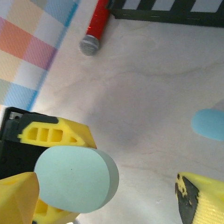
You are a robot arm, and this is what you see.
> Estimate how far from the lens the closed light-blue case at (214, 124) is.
26.1 cm
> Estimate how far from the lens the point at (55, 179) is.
12.4 cm
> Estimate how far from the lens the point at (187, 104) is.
31.5 cm
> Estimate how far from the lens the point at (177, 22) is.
35.2 cm
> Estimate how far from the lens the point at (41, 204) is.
13.3 cm
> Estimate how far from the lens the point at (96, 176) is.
11.5 cm
